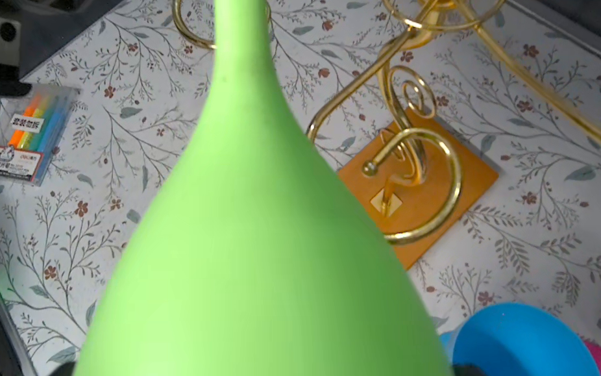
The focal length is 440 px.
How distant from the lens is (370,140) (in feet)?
1.74

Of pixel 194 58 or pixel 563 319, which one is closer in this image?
pixel 563 319

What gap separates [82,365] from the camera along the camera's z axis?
7.1 centimetres

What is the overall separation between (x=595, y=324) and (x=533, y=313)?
19.2 cm

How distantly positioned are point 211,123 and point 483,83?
53.3cm

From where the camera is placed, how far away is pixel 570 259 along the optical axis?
464mm

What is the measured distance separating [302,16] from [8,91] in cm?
52.4

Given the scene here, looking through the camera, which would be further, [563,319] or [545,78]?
[545,78]

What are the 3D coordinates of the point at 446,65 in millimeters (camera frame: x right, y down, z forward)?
(182, -147, 553)

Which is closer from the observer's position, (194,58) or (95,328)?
(95,328)

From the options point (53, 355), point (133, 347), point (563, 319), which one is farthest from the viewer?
point (53, 355)

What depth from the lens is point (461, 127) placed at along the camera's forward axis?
1.718 feet

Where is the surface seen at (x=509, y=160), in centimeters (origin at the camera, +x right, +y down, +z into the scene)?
(23.1, -3.1, 50.4)

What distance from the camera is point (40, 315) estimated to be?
19.69 inches

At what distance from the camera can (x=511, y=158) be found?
50.4 cm

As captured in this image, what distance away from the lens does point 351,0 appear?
23.90 inches

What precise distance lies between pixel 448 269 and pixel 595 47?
0.32m

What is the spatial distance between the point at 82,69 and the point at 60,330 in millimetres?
344

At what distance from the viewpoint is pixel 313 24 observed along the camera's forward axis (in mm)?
600

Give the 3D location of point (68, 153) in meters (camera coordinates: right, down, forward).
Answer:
(-0.317, -0.045, 0.572)

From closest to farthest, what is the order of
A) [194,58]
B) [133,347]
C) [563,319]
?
[133,347]
[563,319]
[194,58]

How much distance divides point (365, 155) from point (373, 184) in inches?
1.37

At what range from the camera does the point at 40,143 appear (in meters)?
0.56
